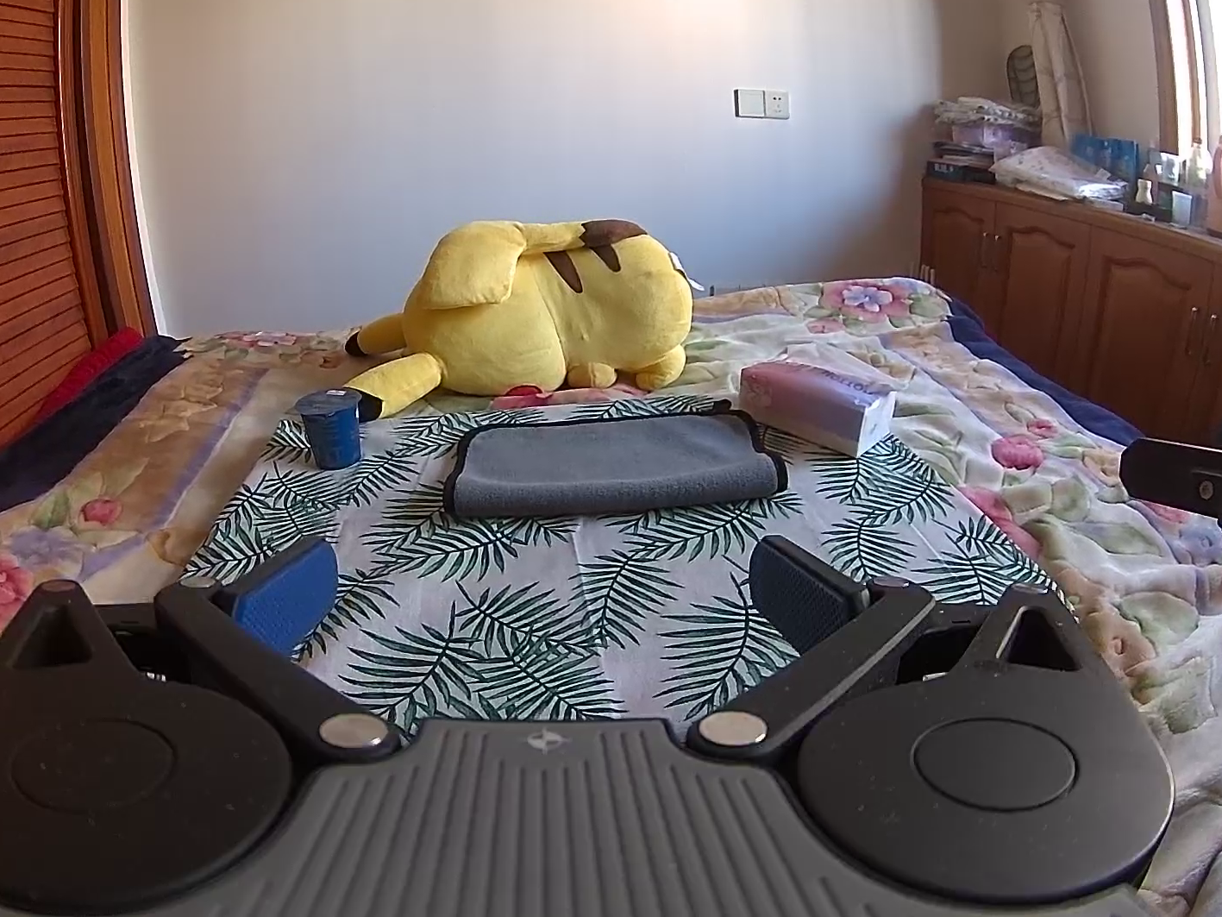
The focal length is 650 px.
Scanning the image from right to left, is the black hem passed before the tissue pack?
No.
Suppose a laser rangefinder on the camera measures both. Which reflection returns later, the black hem or the yellow plush toy?
The yellow plush toy.
The tissue pack would linger in the frame longest under a pan in which direction, right or left?
Right.
Should a gripper that must stay clear of the blue cup avoid moving right from the yellow plush toy, as seen by the camera?
No.
With only a small cloth at hand, which would be harder to cover completely, the yellow plush toy or the blue cup?
The yellow plush toy.
Suppose two grippers wait at opposite side edges of the image. Which one, right or left, has the shorter reach to the blue cup?
Left.
